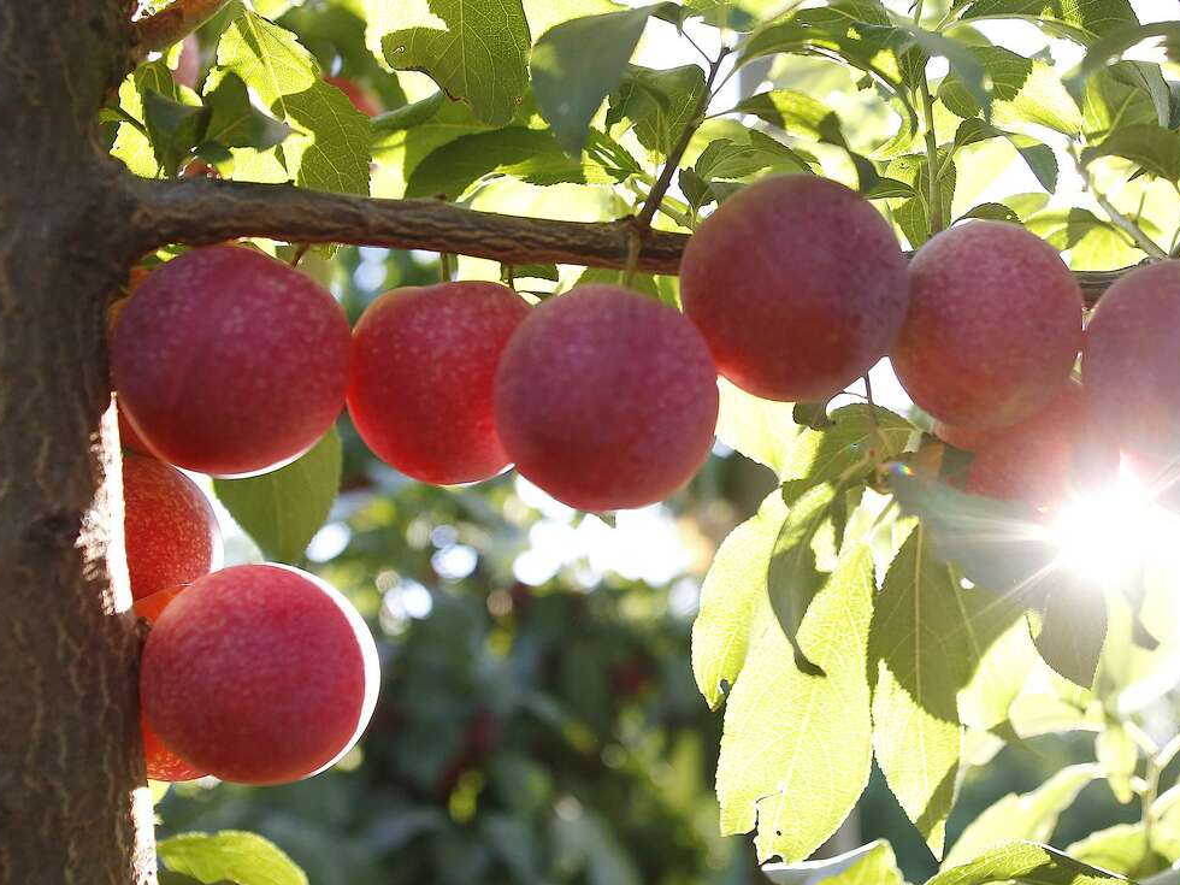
0.01 metres of clearance, enough for the green leaf @ (925, 678)? Format: JSON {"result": false}
0.021 metres of clearance, enough for the ripe fruit @ (230, 360)? Format: JSON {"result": false}
What's the end-to-end length of the green leaf @ (925, 678)? Answer in m. Round it. Format: JSON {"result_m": 0.08}
